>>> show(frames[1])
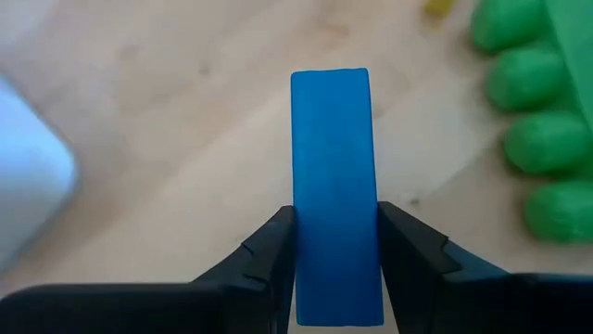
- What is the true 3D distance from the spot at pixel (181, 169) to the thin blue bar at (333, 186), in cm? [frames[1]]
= 10.5
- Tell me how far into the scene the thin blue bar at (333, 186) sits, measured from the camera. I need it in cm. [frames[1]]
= 10.1
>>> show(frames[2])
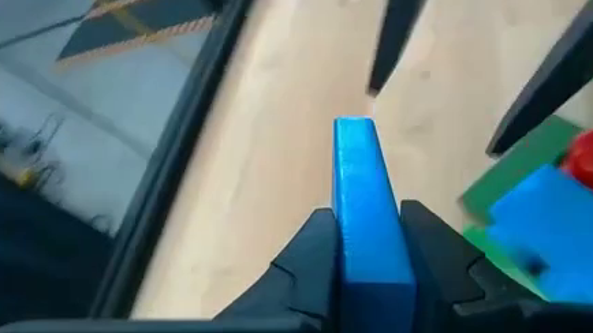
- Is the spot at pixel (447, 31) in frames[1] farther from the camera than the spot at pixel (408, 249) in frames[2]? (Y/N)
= Y
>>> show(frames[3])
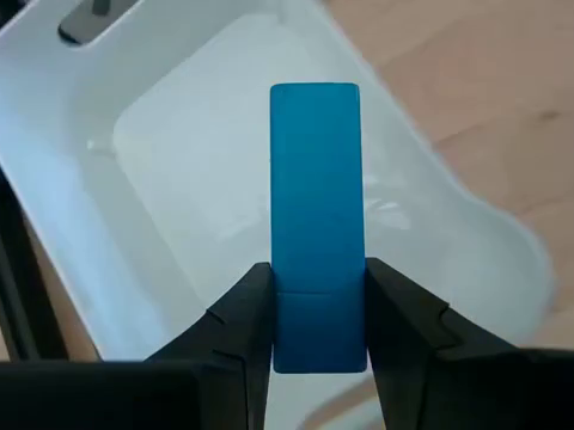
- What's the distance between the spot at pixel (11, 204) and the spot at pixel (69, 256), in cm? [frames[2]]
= 23.7
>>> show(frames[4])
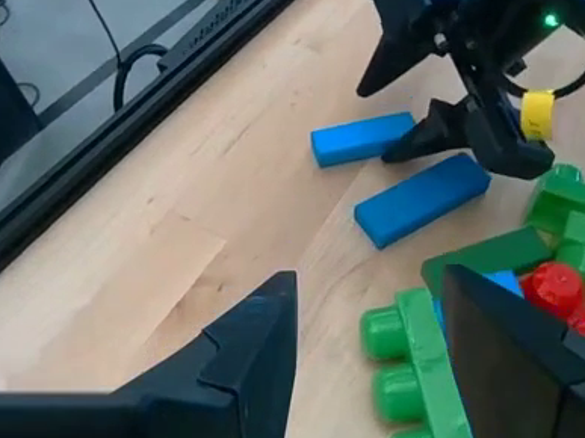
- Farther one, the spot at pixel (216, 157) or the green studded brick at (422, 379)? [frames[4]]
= spot at pixel (216, 157)
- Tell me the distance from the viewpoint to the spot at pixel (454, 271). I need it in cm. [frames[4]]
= 10.1
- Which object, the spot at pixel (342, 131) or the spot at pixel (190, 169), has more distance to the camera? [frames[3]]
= spot at pixel (190, 169)
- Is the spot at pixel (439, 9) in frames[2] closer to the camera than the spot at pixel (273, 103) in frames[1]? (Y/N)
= N
